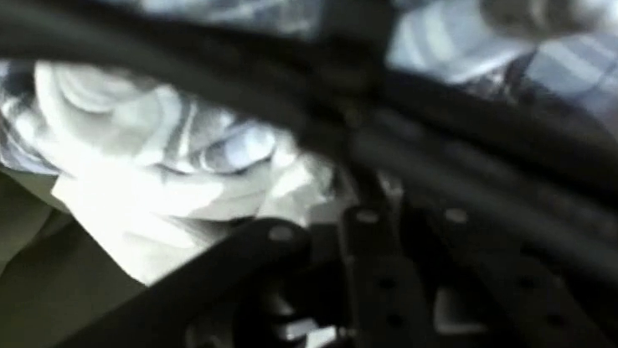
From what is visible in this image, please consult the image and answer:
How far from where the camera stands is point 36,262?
0.901ft

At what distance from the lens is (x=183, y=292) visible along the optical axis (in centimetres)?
10.3

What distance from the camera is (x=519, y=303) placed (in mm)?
98

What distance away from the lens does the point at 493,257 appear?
0.112 m

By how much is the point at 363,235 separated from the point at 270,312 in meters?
0.024

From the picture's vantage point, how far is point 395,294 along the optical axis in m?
0.099

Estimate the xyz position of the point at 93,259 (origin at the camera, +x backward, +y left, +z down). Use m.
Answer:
(-0.276, 0.098, 0.039)

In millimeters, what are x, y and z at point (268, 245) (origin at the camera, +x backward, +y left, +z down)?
(-117, 8, 13)

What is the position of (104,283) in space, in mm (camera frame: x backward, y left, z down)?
(-273, 92, 49)

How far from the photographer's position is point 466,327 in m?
0.112

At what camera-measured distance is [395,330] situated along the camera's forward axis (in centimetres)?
9.0

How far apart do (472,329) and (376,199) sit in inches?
1.58

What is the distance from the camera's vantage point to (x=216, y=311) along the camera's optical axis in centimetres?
10.0

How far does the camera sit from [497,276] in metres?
0.105

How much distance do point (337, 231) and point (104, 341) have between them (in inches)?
2.27
